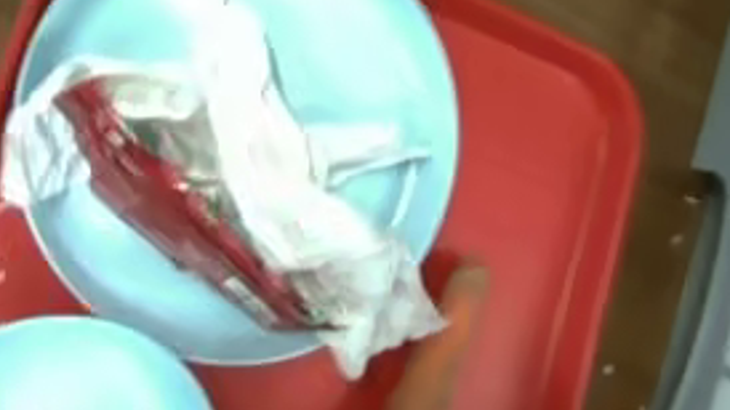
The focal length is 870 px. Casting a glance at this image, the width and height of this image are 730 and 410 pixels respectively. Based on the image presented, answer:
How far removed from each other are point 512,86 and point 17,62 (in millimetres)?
226

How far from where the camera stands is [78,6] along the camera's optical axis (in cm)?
32.1

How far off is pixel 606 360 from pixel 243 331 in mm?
199

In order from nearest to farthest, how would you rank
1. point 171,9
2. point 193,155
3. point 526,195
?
1. point 193,155
2. point 171,9
3. point 526,195

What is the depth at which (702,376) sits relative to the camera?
43.3 centimetres

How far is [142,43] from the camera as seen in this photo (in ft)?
1.116

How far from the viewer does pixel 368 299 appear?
34.2 cm

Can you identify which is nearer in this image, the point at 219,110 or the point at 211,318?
the point at 219,110

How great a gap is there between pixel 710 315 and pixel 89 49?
320mm

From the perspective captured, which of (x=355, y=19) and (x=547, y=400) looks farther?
(x=547, y=400)

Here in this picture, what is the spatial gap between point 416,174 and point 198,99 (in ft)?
0.412

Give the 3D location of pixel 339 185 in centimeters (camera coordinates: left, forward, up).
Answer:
(1.1, 38.4, 1.0)

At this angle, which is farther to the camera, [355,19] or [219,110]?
[355,19]

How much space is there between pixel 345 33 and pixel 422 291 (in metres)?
0.118

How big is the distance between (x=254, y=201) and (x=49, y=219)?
0.081m

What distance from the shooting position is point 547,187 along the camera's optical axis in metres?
0.434

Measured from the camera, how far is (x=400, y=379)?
393 mm

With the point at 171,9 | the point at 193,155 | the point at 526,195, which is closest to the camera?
the point at 193,155

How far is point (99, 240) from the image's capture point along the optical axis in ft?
1.124

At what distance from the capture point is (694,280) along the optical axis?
0.470m

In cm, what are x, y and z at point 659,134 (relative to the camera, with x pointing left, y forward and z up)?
(-16.0, 46.5, 3.9)

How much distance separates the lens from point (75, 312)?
0.346m

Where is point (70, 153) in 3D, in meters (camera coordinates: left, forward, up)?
(0.108, 0.323, 0.020)
